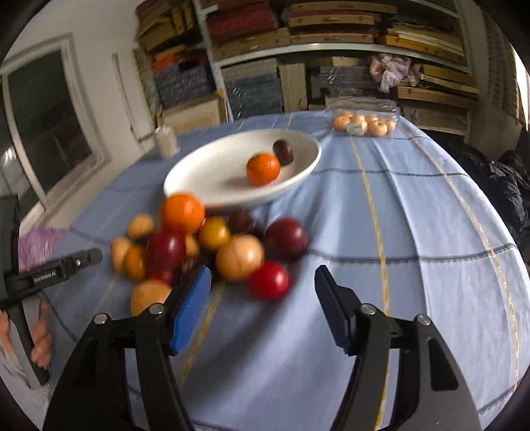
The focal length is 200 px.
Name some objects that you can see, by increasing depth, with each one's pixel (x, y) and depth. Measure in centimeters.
1. brown egg: [149, 292]; 14.9 cm
2. red round fruit: [271, 281]; 15.3 cm
3. red round fruit: [166, 250]; 16.6 cm
4. brown egg: [235, 261]; 17.0 cm
5. red round fruit: [286, 239]; 17.7 cm
6. brown egg: [134, 266]; 18.4 cm
7. yellow round fruit: [215, 233]; 19.9 cm
8. brown egg: [120, 246]; 20.1 cm
9. brown egg: [192, 247]; 20.2 cm
10. brown egg: [143, 225]; 25.0 cm
11. dark brown oval fruit: [282, 150]; 30.4 cm
12. white plate: [215, 172]; 35.9 cm
13. brown egg: [378, 128]; 36.3 cm
14. brown egg: [391, 124]; 36.4 cm
15. clear plastic egg carton: [374, 117]; 38.2 cm
16. brown egg: [340, 123]; 41.5 cm

